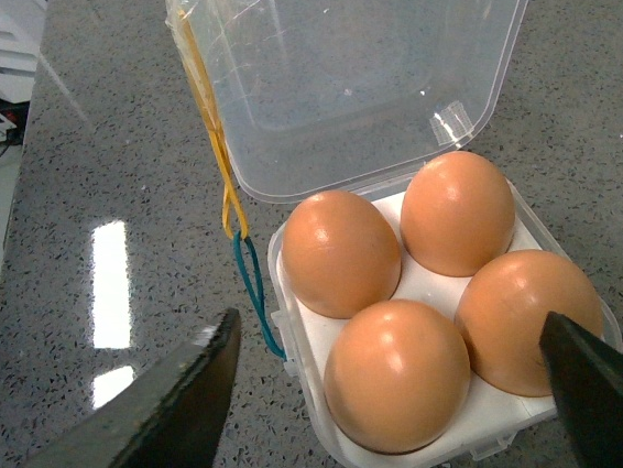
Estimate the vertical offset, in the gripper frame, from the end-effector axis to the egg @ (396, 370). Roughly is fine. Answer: down by 2 centimetres
